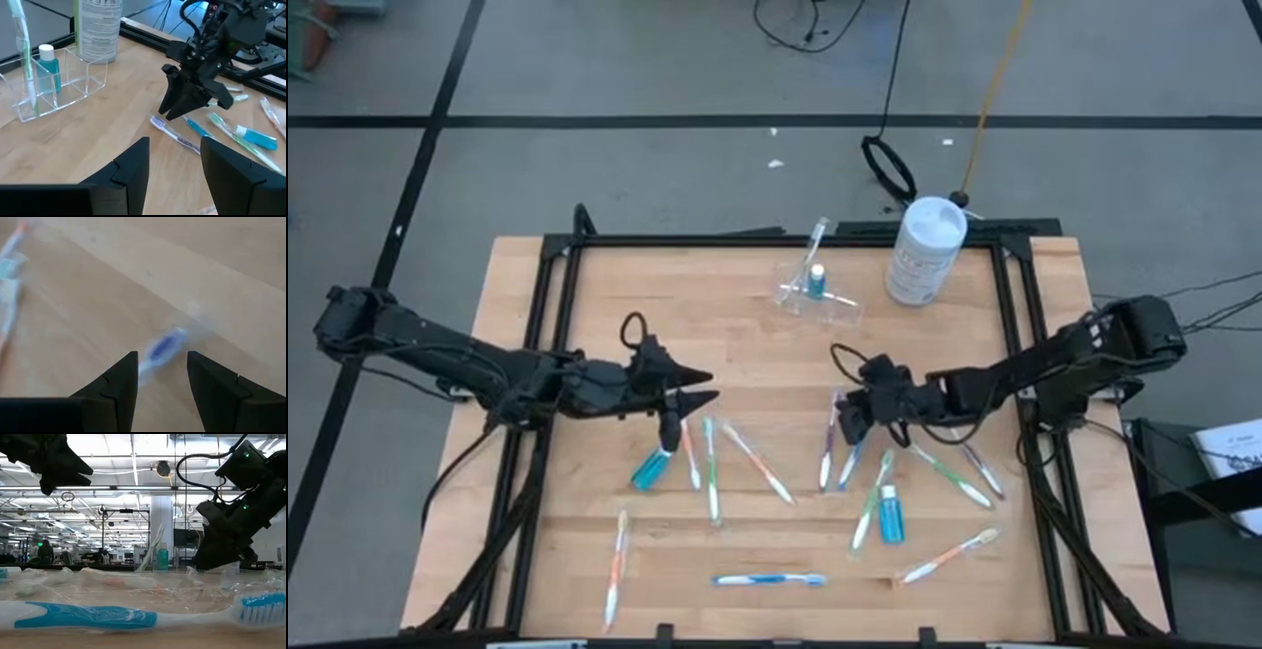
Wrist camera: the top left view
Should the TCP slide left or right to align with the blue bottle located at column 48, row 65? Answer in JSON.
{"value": "left"}
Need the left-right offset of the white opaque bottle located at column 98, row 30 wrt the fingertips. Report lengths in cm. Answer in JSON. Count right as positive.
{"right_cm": -14}
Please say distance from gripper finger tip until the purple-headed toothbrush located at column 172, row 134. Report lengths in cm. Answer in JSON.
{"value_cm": 27}
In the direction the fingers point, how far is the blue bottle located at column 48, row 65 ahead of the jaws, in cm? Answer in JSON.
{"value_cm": 22}
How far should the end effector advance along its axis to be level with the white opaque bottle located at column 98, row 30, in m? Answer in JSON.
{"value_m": 0.38}
